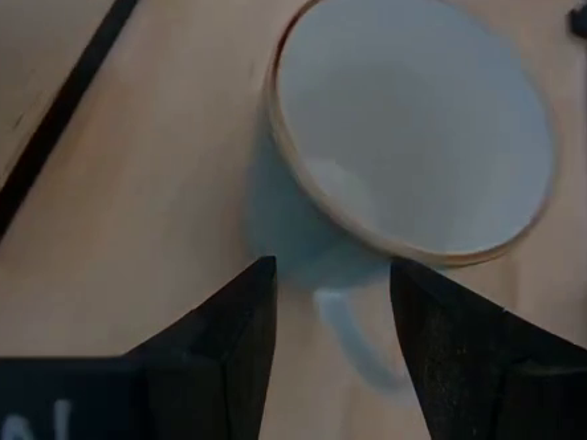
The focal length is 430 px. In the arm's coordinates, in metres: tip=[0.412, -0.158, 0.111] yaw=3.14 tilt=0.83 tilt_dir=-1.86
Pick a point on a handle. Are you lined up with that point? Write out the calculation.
Handle: at (391, 382)
Spot straight below the gripper: (256, 340)
Offset right in the image ≈ 0.071 m
Offset up in the image ≈ -0.019 m
Image right, in the arm's axes = (cos(yaw), sin(yaw)) = (cos(3.14), sin(3.14)) = (-1.000, 0.002)
Image up, in the arm's axes = (-sin(yaw), cos(yaw)) = (-0.002, -1.000)
Move = offset right * image right + offset up * image up = 0.071 * (-1.000, 0.002) + (-0.019) * (-0.002, -1.000) = (-0.071, 0.019) m
Target = tip + move = (0.412, -0.158) + (-0.071, 0.019) = (0.341, -0.139) m
Length of the move = sqrt((-0.071)^2 + 0.019^2) = 0.073 m
Lined up (within 0.02 m)? 0.073 >= 0.02, so no
